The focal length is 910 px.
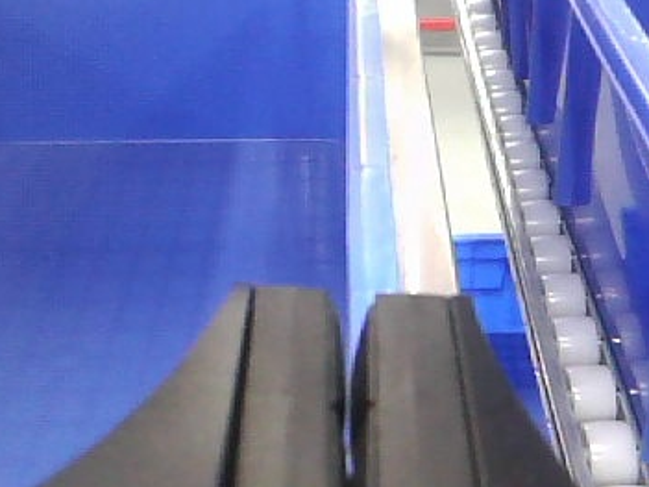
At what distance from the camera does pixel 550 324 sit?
1.738ft

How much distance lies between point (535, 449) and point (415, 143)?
49.9 centimetres

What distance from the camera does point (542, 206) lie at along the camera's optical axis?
1.985 ft

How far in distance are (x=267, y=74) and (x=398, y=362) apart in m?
0.52

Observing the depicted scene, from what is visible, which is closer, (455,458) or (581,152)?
(455,458)

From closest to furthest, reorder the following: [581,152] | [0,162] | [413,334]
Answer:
[413,334] < [581,152] < [0,162]

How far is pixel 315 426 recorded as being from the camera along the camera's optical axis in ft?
0.31

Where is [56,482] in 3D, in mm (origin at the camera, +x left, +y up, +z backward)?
(22, -20, -79)

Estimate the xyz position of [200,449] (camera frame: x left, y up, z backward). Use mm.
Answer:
(11, -19, -86)

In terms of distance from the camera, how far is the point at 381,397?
0.315 feet

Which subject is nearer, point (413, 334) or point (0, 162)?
point (413, 334)

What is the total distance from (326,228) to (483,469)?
0.47 meters

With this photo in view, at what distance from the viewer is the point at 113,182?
0.60 metres

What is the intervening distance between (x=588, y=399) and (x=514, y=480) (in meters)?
0.41

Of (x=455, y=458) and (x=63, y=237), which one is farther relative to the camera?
(x=63, y=237)

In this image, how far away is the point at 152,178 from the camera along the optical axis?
603mm

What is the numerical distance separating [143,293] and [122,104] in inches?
6.32

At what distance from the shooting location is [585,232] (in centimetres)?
55.1

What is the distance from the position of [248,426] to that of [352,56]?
32.7 centimetres

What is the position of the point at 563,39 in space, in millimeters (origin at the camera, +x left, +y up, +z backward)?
(-143, 122, -541)

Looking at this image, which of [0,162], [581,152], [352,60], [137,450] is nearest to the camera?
[137,450]

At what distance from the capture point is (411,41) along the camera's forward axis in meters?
0.72

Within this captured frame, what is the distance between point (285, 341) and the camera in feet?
0.35
